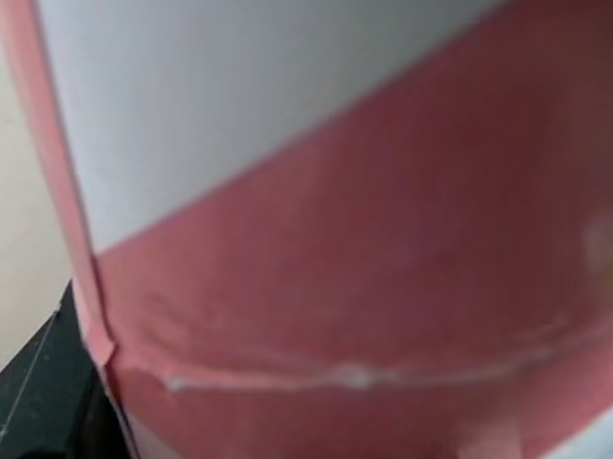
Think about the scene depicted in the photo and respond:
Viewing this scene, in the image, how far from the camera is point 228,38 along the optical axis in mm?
45

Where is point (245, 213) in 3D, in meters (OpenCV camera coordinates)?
(-0.005, -0.001, 0.051)

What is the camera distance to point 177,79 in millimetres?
48

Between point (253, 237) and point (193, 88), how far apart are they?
0.01 metres

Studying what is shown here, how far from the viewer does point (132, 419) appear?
0.06 m

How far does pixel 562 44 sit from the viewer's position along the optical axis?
45 mm

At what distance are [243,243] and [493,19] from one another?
1.02 inches

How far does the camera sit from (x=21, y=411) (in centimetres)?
6.3

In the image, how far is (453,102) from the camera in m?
0.05

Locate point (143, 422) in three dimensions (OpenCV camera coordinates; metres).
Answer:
(-0.016, 0.019, 0.061)

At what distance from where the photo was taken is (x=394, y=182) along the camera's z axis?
4.9 cm

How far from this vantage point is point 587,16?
45 mm

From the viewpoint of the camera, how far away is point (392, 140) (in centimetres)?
4.7

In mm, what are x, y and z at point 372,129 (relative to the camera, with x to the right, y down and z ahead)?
(5, -8, 47)
